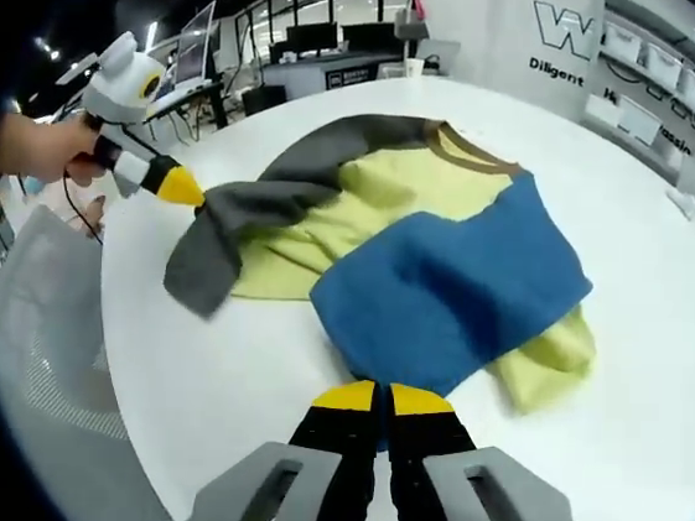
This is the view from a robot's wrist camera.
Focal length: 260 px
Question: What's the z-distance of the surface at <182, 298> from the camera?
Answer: approximately 19.9 cm

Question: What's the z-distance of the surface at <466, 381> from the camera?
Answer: approximately 13.7 cm

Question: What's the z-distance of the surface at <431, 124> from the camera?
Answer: approximately 32.1 cm

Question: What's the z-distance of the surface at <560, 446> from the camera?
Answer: approximately 9.0 cm

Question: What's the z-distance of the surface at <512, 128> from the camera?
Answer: approximately 42.4 cm

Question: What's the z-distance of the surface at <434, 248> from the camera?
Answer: approximately 16.2 cm

